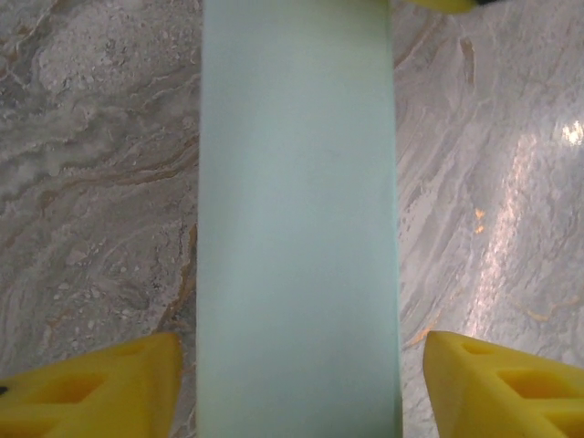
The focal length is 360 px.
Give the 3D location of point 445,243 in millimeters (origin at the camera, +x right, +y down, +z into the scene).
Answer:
(72, 11, 173)

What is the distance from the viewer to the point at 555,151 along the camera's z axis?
0.173 meters

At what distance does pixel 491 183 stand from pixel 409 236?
1.89 inches

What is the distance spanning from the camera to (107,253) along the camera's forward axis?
0.590ft

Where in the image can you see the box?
[297,219]

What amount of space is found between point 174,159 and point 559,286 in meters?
0.198

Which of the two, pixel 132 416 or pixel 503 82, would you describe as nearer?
pixel 132 416

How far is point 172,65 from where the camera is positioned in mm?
185

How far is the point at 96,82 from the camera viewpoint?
18.6 cm

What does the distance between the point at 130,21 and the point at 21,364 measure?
185 mm

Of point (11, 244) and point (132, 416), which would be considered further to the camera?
point (11, 244)

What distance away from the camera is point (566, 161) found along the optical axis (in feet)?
0.567

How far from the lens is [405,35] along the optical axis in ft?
0.591

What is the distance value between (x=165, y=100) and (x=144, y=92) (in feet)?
0.040

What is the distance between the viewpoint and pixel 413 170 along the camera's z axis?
0.176 metres

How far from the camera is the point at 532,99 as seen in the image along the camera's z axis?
175 mm

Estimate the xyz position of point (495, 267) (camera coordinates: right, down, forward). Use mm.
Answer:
(96, 23, 171)

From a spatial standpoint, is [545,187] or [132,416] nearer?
[132,416]
